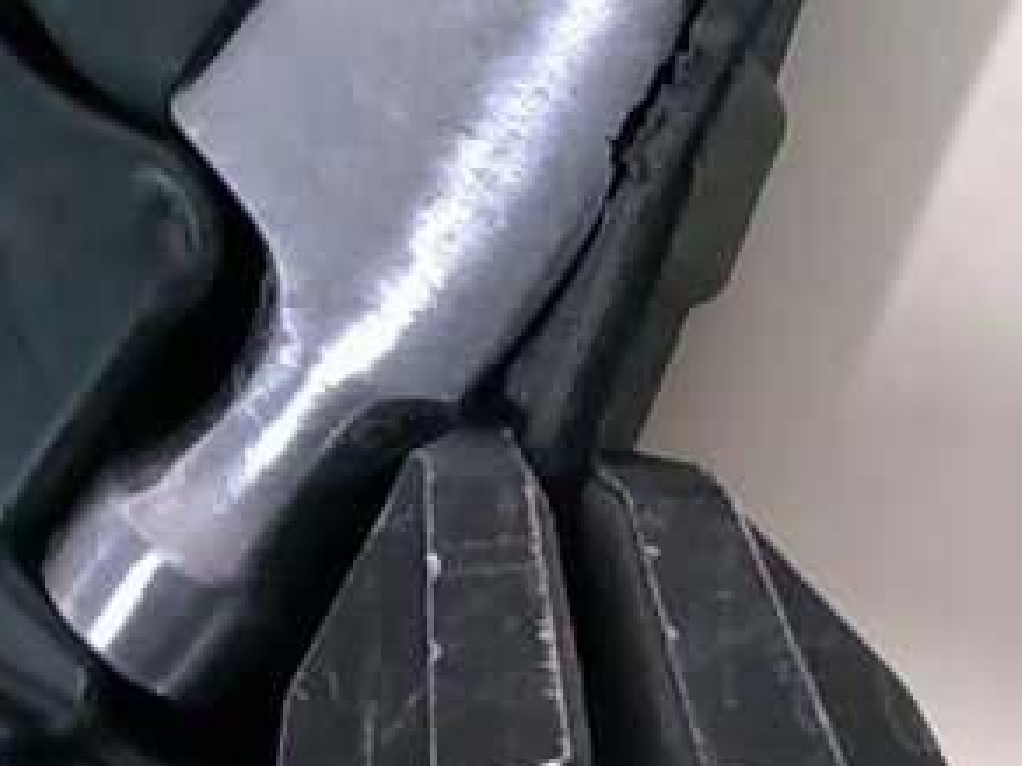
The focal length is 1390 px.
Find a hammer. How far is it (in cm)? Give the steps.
Location: (407, 117)
Edge pixels: (243, 23), (573, 265)
Span in the image = √((573 - 243)² + (265 - 23)²) = 409 px
Actual span ≈ 3.4 cm
Distance = focal length × actual span / span in the image = 1390 × 3.4 / 409 = 11.6 cm
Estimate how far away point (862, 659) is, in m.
0.072
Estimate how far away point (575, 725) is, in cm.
6.6
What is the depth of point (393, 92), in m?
0.110
